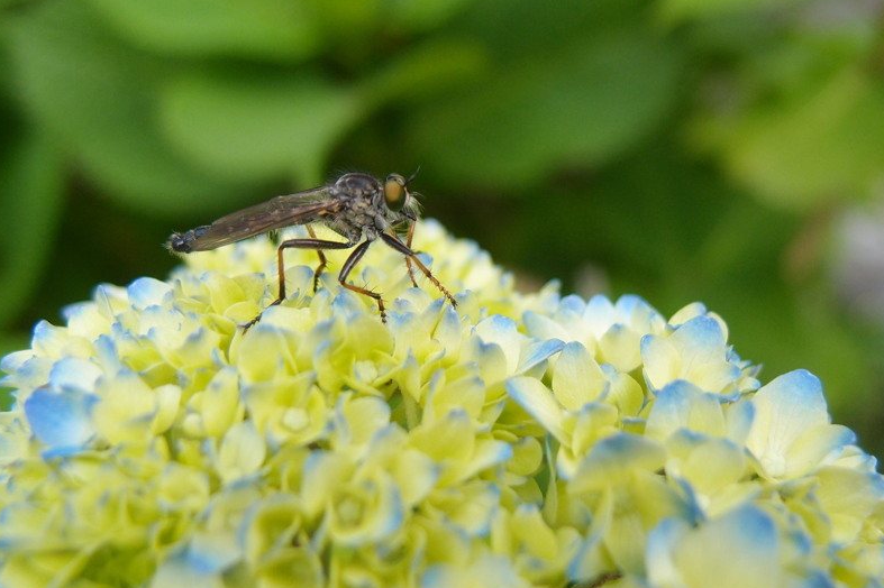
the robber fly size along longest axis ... 18 millimeters
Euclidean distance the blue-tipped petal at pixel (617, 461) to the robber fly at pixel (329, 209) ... 35 millimeters
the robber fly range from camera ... 114 millimeters
